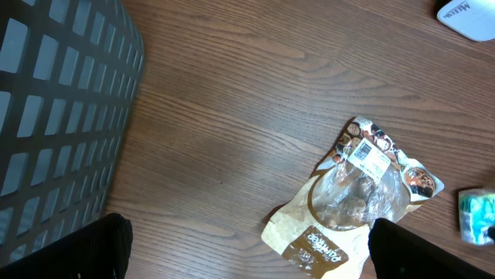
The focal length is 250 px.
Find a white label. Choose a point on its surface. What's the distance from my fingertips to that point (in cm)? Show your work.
Where the fingertips would meet: at (245, 229), depth ≈ 9.5 cm
White label: at (368, 158), depth ≈ 34.7 cm
Ahead = object depth − fingertip depth = 34.7 − 9.5 = 25.2 cm
Right of the fingertips ≈ 16.8 cm
Down from the fingertips ≈ -0.8 cm
Distance = √(ahead² + right² + down²) = √(25.2² + 16.8² + (-0.8)²) = 30.3 cm
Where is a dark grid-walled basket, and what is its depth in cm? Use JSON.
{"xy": [73, 53], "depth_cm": 18.0}
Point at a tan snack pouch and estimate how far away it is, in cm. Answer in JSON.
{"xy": [368, 184], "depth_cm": 34.4}
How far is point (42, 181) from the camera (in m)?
0.19
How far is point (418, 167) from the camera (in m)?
0.35
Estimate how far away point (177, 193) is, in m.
0.37
